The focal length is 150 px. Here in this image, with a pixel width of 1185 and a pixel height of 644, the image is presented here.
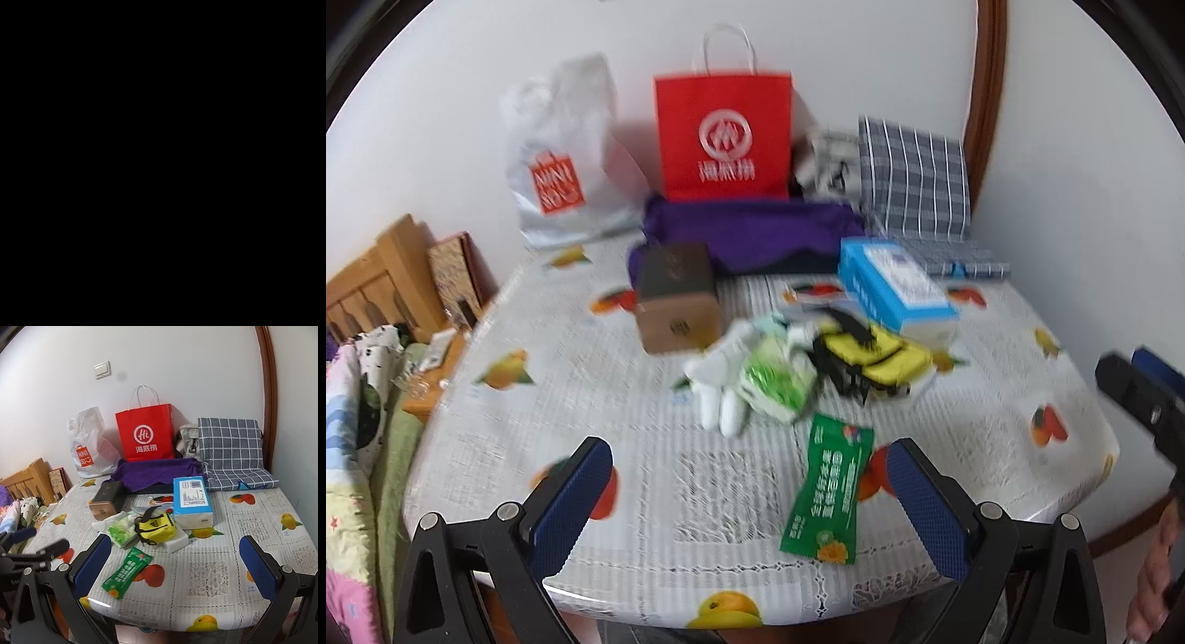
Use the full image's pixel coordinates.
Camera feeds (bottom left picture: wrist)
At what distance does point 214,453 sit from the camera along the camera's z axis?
53.7cm

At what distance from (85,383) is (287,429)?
3.316 ft

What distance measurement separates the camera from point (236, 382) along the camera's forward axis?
1.700 ft

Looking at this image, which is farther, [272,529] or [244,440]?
[244,440]

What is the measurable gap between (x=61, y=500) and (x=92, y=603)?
0.506 meters

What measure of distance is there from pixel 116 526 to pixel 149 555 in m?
0.109

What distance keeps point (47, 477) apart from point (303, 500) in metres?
1.502

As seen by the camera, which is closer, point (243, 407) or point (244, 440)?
point (244, 440)

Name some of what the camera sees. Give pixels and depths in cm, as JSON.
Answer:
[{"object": "yellow pouch", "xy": [156, 529], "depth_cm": 30.1}, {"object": "beige bag", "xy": [188, 441], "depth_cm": 61.8}, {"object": "checked grey cushion", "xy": [231, 443], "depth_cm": 52.3}, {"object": "blue tissue box", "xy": [192, 501], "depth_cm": 35.1}, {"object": "white plastic bag", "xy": [88, 443], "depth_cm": 58.6}, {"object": "purple towel", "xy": [159, 472], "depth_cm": 62.8}]

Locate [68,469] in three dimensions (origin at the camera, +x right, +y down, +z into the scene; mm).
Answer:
(-640, -117, 913)

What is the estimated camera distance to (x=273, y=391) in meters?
0.448

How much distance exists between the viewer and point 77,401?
0.664 metres

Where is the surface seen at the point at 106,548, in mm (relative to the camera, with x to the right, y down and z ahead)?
(-39, 44, 97)

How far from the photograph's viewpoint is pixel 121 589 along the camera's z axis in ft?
0.769

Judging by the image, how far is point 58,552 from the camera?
0.446ft

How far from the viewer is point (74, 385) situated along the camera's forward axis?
2.000ft

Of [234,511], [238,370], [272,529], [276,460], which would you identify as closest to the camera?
[272,529]

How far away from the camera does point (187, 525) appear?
0.341 meters
